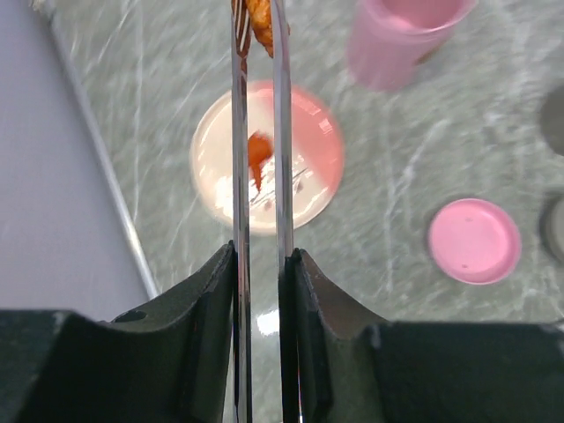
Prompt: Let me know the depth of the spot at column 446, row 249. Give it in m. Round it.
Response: 0.46 m

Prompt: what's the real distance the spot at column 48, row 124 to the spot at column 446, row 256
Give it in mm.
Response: 548 mm

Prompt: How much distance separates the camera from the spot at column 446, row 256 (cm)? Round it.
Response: 46 cm

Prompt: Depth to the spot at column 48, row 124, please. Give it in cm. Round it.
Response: 44 cm

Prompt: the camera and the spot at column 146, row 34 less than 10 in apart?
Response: no

